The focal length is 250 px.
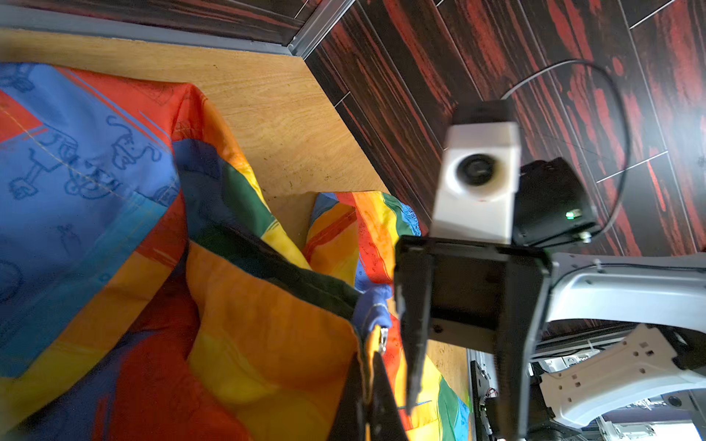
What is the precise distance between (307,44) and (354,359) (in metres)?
0.61

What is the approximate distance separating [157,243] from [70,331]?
2.22 inches

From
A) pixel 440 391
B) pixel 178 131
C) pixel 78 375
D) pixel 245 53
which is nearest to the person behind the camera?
pixel 78 375

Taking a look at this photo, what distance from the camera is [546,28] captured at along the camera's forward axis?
0.45m

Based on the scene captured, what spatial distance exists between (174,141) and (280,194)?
5.43 inches

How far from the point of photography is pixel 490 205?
5.10 inches

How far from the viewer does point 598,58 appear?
45.3 centimetres

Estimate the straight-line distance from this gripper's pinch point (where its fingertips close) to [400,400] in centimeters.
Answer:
13.4

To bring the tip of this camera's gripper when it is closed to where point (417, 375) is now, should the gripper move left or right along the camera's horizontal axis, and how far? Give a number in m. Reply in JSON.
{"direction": "right", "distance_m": 0.037}

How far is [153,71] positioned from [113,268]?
8.15 inches

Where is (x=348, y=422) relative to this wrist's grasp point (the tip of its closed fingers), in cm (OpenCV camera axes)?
(-0.2, -0.3, -3.3)

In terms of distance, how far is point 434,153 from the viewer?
598 mm

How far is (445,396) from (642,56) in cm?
66.4

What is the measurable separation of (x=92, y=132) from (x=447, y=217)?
21.5cm

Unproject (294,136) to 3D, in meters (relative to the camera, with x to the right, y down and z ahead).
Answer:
(-0.096, -0.124, 0.390)

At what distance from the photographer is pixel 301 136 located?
0.41m

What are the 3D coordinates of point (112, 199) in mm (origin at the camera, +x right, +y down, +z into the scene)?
(-148, -12, 150)

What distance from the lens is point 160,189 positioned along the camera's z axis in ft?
0.56

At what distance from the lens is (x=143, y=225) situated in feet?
0.53

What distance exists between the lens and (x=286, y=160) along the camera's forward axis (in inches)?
13.95

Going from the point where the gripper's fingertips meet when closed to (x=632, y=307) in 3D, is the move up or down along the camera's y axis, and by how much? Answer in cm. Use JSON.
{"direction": "down", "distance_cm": 2.5}

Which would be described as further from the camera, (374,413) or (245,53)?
(245,53)

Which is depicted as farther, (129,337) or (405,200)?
(405,200)

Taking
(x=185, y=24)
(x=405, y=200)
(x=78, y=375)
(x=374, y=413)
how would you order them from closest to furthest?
1. (x=374, y=413)
2. (x=78, y=375)
3. (x=185, y=24)
4. (x=405, y=200)

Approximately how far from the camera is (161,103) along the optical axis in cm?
18.8

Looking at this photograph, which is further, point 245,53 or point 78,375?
point 245,53

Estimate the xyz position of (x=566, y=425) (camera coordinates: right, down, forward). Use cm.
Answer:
(32.5, 29.6, 37.9)
